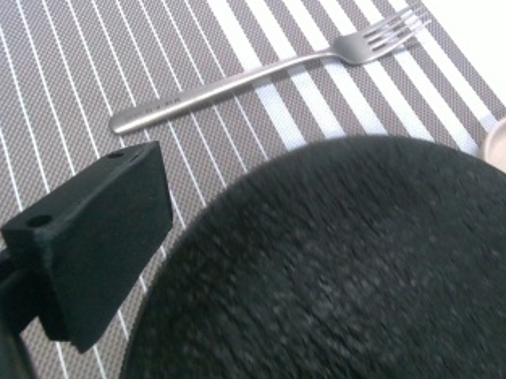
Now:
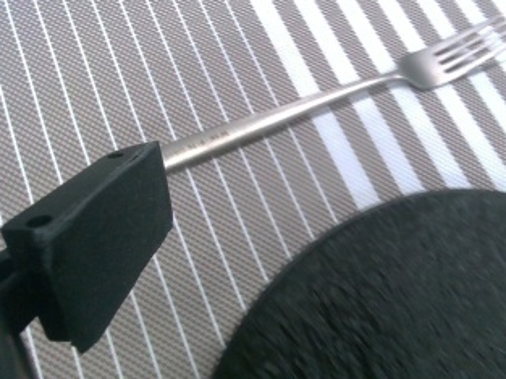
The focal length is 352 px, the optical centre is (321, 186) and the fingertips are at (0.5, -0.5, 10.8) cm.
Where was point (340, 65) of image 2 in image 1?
[281, 46]
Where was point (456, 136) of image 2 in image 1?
[381, 102]
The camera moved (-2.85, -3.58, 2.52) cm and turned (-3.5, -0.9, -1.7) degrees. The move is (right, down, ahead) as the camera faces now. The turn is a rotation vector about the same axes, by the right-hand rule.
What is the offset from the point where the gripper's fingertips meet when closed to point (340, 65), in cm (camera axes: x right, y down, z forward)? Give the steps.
Match in image 1: (281, 46)
Lens distortion: small
Corrected for the turn = (281, 46) rotated by (3.5, 0.9, 1.7) degrees = (290, 20)
Shift in x = 290 - 340 = -50 px
Pixels from centre = 290 - 321 = -31 px
Depth = (focal length × move right - pixels from centre × move ahead) / shift = (352 × (-2.85) - (-31) × 2.52) / (-50) = (-1003.2 - (-78.12)) / (-50) = -925.08 / (-50) = 18.5 cm
Right of the camera = (x - centre x) × depth / focal length = (340 - 321) × 18.5 / 352 = 1.0 cm
Down from the camera = (y - centre y) × depth / focal length = (65 - 186) × 18.5 / 352 = -6.4 cm
From the fingertips = (right, down, depth) - fingertips = (1.0, -6.4, 18.5) - (0.5, -0.5, 10.8) = (0.5, -5.9, 7.7) cm
Is that point where the fingertips would close? no
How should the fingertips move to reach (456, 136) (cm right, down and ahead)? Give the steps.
Match in image 1: (381, 102)
Lens distortion: small
Corrected for the turn = (381, 102) rotated by (3.5, 0.9, 1.7) degrees = (391, 81)
Shift in x = 391 - 456 = -65 px
Pixels from centre = 391 - 321 = 70 px
Depth = (focal length × move right - pixels from centre × move ahead) / shift = (352 × (-2.85) - 70 × 2.52) / (-65) = (-1003.2 - 176.4) / (-65) = -1179.6 / (-65) = 18.1 cm
Right of the camera = (x - centre x) × depth / focal length = (456 - 321) × 18.1 / 352 = 6.9 cm
Down from the camera = (y - centre y) × depth / focal length = (136 - 186) × 18.1 / 352 = -2.6 cm
From the fingertips = (right, down, depth) - fingertips = (6.9, -2.6, 18.1) - (0.5, -0.5, 10.8) = (6.4, -2.1, 7.3) cm
Is that point where the fingertips would close? no
